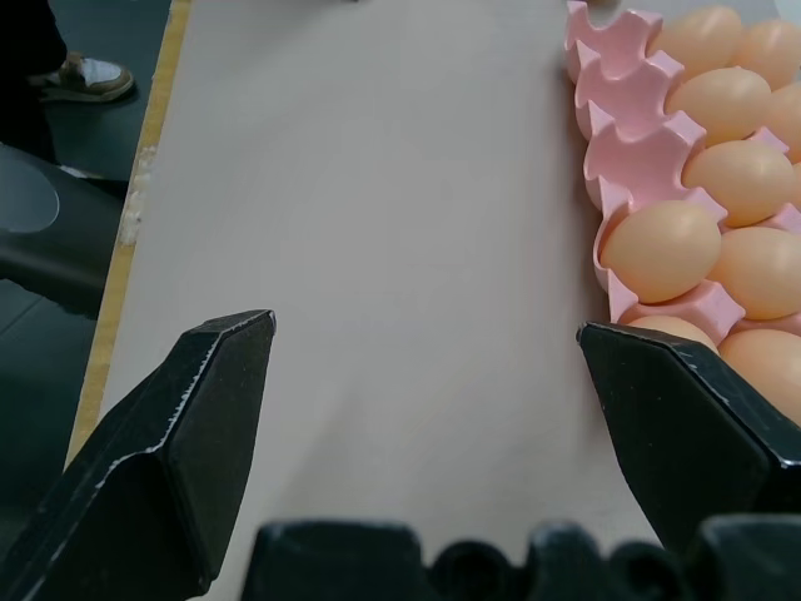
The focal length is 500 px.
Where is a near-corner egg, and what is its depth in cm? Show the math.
Position in the image: (757, 268)
Edges: (754, 227), (754, 318)
Size in pixels = 318 - 227 = 91 px
Physical size ≈ 3.9 cm
Distance from the camera = focal length * physical size / size in pixels = 500 * 3.9 / 91 = 21.4 cm
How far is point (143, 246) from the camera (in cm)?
20.4
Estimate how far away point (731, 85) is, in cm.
23.1
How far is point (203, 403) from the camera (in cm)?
6.5
